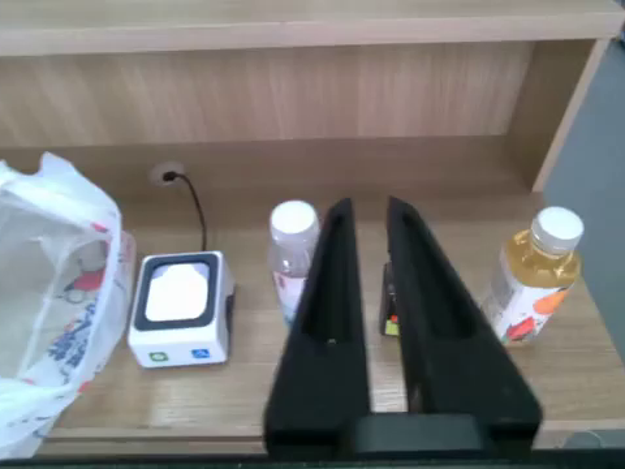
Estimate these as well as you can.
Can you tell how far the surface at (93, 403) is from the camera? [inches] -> 17.9 in.
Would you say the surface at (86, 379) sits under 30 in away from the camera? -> Yes.
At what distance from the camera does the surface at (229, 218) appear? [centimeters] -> 61.6 cm.
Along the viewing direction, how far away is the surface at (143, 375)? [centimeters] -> 47.3 cm.
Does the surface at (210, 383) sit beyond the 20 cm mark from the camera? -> Yes.
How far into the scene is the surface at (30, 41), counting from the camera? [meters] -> 0.426 m.
